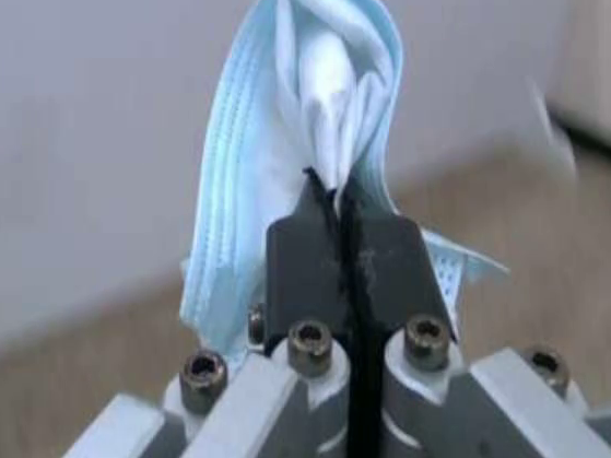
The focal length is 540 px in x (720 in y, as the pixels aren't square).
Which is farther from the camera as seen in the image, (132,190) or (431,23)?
(431,23)

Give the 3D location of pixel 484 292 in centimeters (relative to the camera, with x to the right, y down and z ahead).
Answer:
(26.3, 6.9, 79.6)

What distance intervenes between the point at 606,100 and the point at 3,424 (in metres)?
1.184

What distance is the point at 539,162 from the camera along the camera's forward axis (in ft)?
3.734

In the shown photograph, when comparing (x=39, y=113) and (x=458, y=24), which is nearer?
(x=39, y=113)

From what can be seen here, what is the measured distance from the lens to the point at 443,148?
40.81 inches

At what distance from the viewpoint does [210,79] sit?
2.200 ft

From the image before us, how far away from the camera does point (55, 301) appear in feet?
2.116

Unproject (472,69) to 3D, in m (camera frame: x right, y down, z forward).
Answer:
(0.315, -0.227, 1.010)

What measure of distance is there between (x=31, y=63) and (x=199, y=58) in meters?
0.194

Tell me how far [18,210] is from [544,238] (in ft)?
2.651

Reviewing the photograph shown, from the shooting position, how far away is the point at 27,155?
56.6cm

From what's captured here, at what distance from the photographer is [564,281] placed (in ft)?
2.769

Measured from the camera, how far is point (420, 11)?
0.873m

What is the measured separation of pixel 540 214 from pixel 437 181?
0.186 meters

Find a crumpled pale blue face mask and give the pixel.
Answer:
(307, 96)

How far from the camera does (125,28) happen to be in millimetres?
585

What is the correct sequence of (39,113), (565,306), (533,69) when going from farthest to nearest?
(533,69), (565,306), (39,113)
